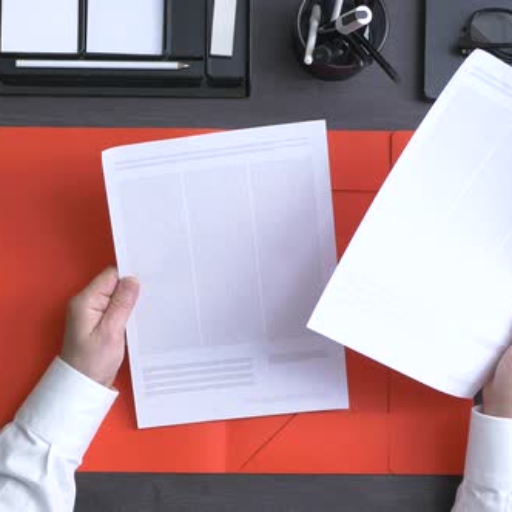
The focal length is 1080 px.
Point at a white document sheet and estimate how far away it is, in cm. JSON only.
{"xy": [227, 273], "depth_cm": 106.5}
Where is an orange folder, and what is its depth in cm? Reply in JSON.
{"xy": [77, 244], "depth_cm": 108.1}
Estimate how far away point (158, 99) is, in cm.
107.6
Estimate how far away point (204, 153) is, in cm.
104.1
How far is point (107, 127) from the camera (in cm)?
107.8
